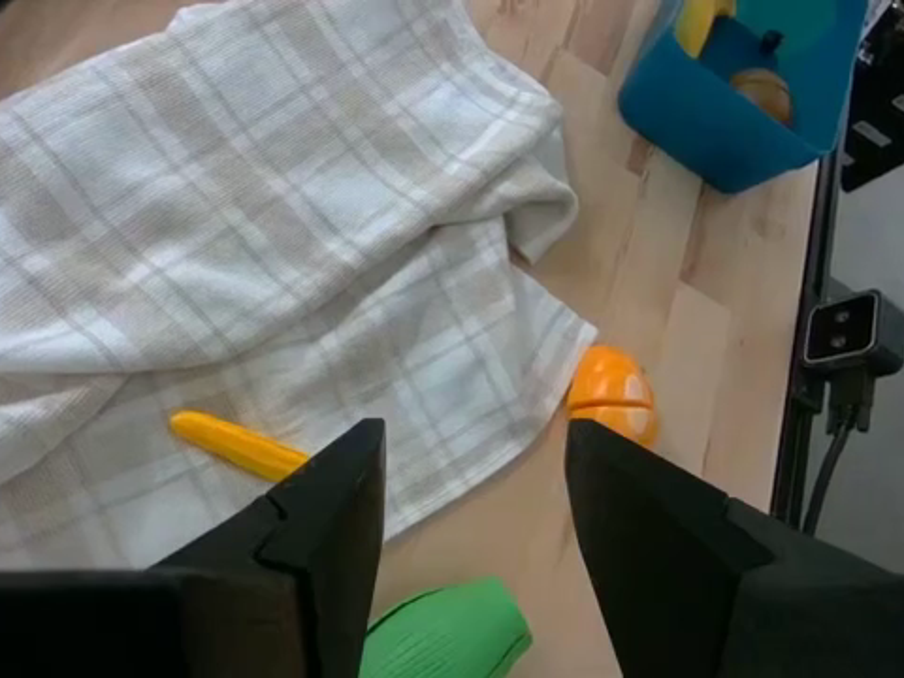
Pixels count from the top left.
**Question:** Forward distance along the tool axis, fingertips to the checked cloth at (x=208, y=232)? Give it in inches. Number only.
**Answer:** 6.9

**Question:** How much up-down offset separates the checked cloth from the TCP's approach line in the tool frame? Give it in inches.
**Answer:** up 0.4

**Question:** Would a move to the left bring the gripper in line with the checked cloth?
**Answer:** yes

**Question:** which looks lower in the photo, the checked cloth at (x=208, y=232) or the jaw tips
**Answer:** the jaw tips

